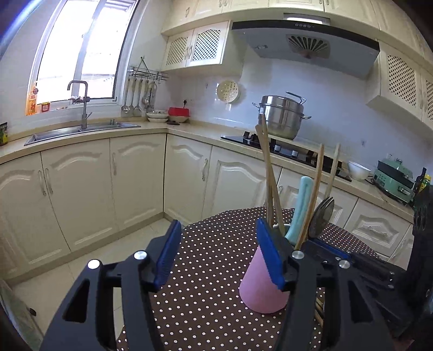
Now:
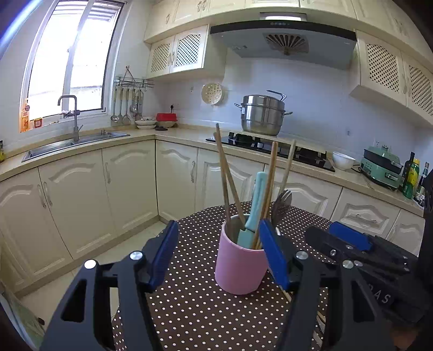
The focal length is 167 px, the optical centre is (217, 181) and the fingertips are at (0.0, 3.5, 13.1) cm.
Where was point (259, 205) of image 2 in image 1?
[302, 215]
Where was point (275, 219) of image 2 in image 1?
[318, 230]
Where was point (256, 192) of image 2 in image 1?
[301, 201]
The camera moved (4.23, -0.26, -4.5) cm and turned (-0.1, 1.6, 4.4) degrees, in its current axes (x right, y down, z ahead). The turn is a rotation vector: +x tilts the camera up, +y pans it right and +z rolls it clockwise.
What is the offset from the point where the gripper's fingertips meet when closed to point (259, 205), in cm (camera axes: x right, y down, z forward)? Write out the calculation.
Match in image 1: (302, 215)
Lens distortion: too large to triangulate
Depth ≈ 21.4 cm
Right of the camera ≈ 5.6 cm
Down from the camera ≈ 3.2 cm
From the fingertips = (right, down, depth) - fingertips = (5.6, 3.2, 21.4) - (0.0, 3.5, 13.1) = (5.6, -0.3, 8.3) cm
Between the fingers? no
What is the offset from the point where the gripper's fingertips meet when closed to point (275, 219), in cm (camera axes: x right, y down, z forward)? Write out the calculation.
Match in image 1: (318, 230)
Lens distortion: too large to triangulate
Depth ≈ 20.3 cm
Right of the camera ≈ 7.4 cm
Down from the camera ≈ 5.0 cm
From the fingertips = (right, down, depth) - fingertips = (7.4, 5.0, 20.3) - (0.0, 3.5, 13.1) = (7.4, 1.5, 7.2) cm
Between the fingers? no
